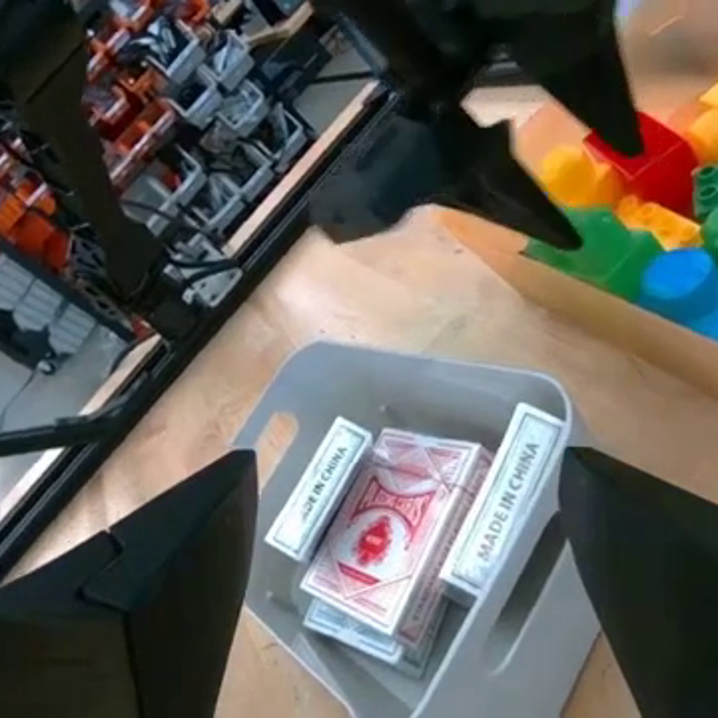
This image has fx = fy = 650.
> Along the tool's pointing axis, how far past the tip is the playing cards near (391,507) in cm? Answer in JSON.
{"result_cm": 16.2}
